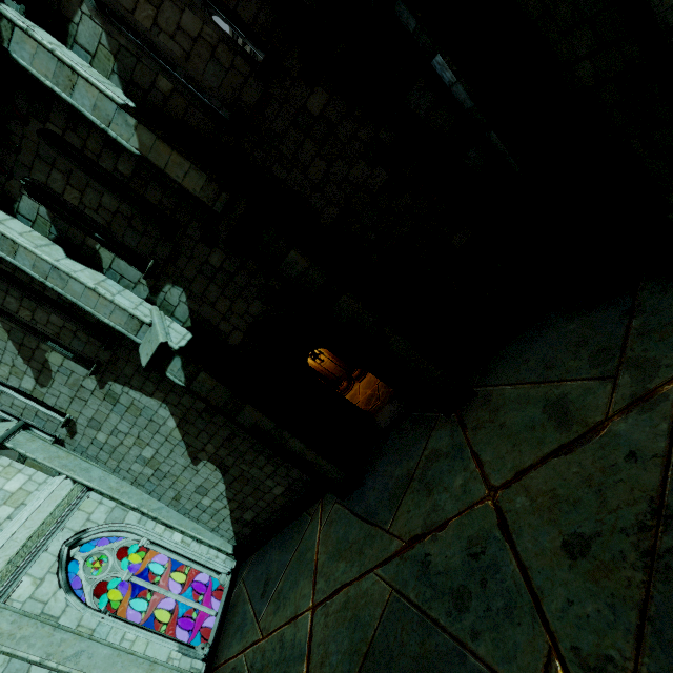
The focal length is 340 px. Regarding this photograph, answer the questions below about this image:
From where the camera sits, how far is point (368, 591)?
5566 millimetres

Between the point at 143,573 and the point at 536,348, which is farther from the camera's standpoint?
the point at 143,573

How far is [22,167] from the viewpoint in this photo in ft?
19.8

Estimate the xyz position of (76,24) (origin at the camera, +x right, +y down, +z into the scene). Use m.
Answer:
(-3.94, -4.72, 5.09)

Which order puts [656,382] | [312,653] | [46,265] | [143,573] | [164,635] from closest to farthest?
[656,382]
[312,653]
[46,265]
[164,635]
[143,573]

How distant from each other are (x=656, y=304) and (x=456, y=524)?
411cm

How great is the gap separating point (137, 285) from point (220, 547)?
781 cm

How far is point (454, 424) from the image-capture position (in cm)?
628

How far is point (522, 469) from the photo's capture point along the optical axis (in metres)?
4.67

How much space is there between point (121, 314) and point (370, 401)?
20.8ft

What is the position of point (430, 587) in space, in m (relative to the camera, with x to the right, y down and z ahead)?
(1.32, 3.52, 4.72)

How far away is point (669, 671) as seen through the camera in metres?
2.67

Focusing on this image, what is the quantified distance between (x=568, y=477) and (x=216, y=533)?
31.5 feet

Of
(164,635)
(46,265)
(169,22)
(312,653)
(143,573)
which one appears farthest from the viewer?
(143,573)

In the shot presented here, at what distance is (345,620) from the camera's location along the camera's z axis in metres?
5.59

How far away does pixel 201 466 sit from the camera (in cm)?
891

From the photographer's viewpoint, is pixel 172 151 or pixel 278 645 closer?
pixel 172 151

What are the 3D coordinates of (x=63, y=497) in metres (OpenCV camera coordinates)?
(-6.80, 4.02, 8.39)

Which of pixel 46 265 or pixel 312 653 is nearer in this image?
pixel 312 653

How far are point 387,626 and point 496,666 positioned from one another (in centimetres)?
178

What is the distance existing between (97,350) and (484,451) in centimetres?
831

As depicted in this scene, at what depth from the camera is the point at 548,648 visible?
3.33m

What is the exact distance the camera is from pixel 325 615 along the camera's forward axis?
19.8 feet
